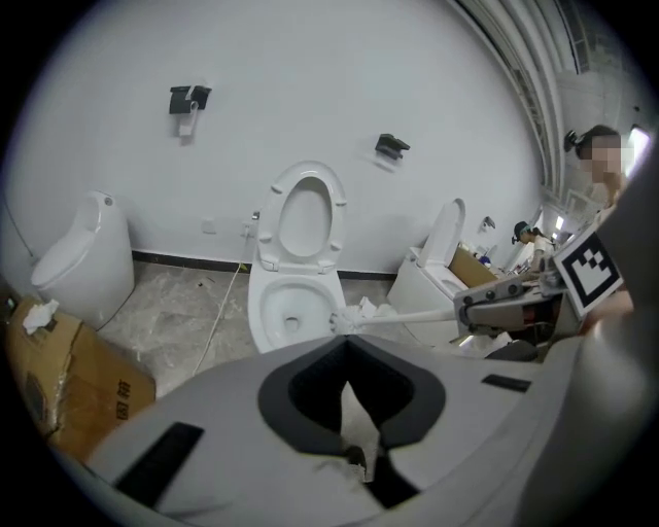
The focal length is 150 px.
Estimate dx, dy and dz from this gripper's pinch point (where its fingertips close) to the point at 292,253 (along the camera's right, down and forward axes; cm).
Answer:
(-20.2, -7.5, 49.4)

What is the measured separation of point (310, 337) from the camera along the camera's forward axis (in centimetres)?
63.7

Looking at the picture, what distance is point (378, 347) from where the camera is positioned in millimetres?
84

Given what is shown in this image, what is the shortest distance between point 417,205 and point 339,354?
1284 millimetres

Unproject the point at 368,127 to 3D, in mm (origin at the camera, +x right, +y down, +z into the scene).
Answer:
(150, -745, 710)

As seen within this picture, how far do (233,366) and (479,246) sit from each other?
2.41 metres

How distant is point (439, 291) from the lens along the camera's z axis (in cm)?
86.5

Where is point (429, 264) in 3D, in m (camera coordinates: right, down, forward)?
(0.641, 0.037, 1.033)

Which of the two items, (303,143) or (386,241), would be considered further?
(386,241)

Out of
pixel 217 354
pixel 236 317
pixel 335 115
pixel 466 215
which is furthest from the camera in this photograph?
pixel 466 215

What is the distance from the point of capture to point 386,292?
53.95 inches

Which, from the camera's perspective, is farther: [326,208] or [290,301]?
[290,301]

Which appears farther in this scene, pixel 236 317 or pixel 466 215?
pixel 466 215

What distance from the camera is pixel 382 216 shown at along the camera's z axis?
3.601 ft

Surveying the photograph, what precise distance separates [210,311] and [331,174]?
3.167 ft

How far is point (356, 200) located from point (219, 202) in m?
0.83

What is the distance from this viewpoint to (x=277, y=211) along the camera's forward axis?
20.95 inches

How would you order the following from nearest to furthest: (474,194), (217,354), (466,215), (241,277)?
(217,354) < (241,277) < (474,194) < (466,215)

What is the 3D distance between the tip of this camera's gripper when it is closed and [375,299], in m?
1.22

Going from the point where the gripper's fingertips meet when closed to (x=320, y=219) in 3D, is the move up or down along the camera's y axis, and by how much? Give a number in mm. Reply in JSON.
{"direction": "up", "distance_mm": 224}

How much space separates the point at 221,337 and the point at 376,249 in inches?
47.60

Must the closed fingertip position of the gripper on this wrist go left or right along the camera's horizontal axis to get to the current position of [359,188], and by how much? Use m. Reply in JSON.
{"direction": "right", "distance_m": 0.110}

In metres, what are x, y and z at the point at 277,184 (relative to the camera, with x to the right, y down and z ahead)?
(-0.230, -0.268, 0.503)

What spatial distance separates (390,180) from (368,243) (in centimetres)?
49.3

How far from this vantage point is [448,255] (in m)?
1.13

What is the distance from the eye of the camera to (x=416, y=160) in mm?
893

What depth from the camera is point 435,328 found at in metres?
0.90
